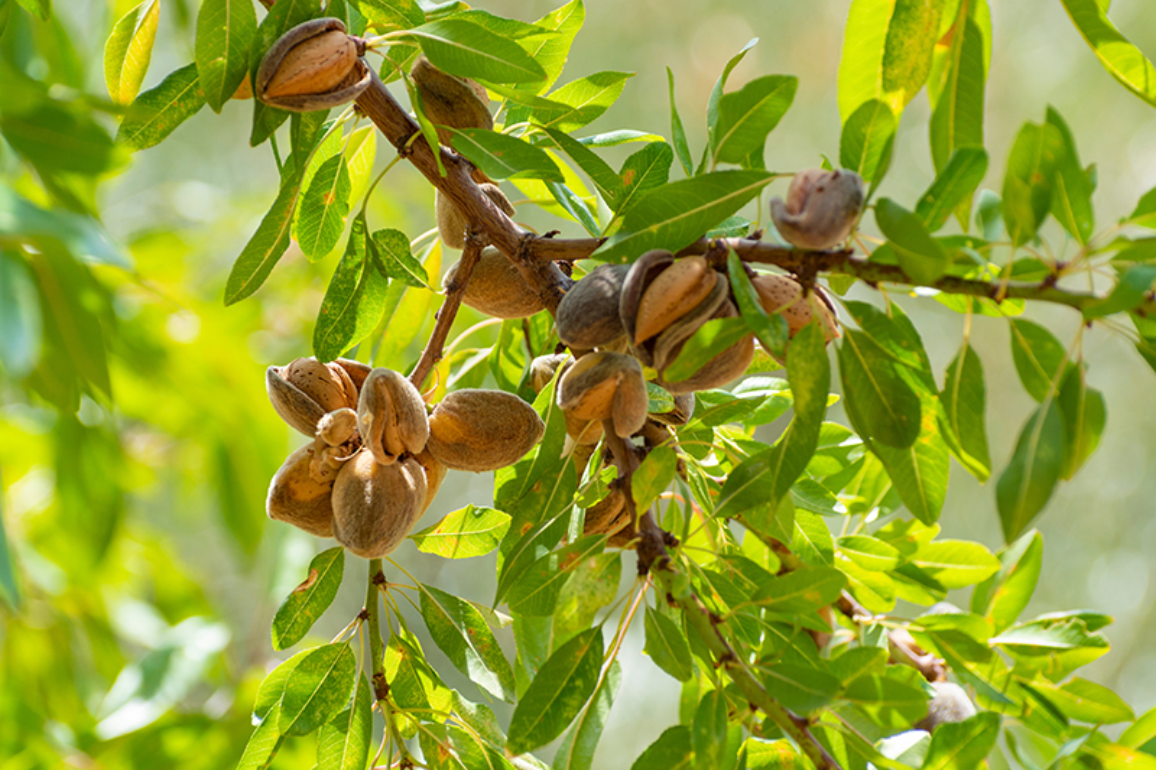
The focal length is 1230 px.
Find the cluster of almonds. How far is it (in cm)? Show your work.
Position in the image: (382, 448)
Edge pixels: (278, 471), (544, 425)
Apparent span = sqrt((544 - 278)**2 + (471 - 425)**2) = 270 px
Actual span ~ 9.3 cm
Depth = focal length * actual span / apparent span = 1230 * 9.3 / 270 = 42.4 cm
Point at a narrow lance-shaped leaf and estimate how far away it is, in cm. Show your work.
Position in the image: (796, 437)
Edge pixels: (736, 515), (822, 331)
Apparent span = sqrt((822 - 736)**2 + (515 - 331)**2) = 203 px
Actual span ~ 6.1 cm
Depth = focal length * actual span / apparent span = 1230 * 6.1 / 203 = 37.0 cm
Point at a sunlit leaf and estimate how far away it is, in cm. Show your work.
Position in the image: (557, 692)
Edge pixels: (513, 753), (601, 630)
Apparent span = sqrt((601 - 513)**2 + (753 - 630)**2) = 151 px
Actual span ~ 4.8 cm
Depth = focal length * actual span / apparent span = 1230 * 4.8 / 151 = 39.1 cm
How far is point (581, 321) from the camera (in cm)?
38.0
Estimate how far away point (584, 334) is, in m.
0.380
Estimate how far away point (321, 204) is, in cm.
46.0
